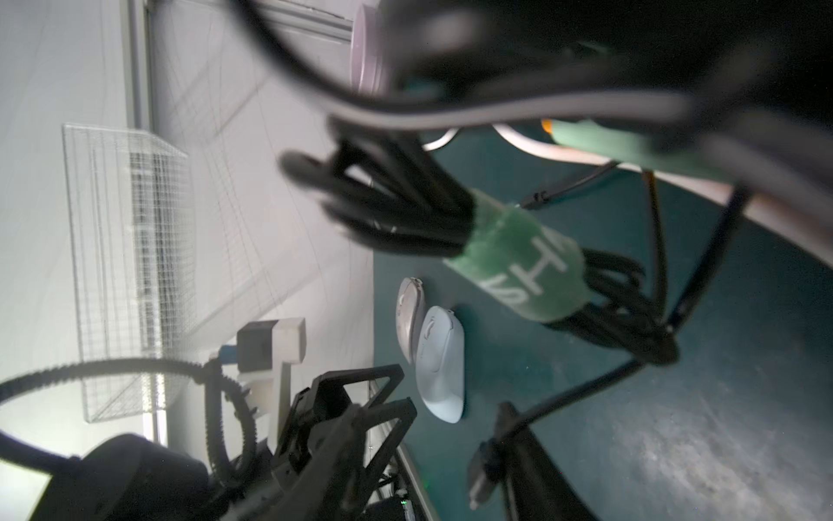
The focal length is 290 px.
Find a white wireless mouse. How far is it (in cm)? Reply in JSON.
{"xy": [441, 335], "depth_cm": 27.0}
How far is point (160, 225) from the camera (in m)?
0.514
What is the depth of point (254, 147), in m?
0.576
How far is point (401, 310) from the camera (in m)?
0.391
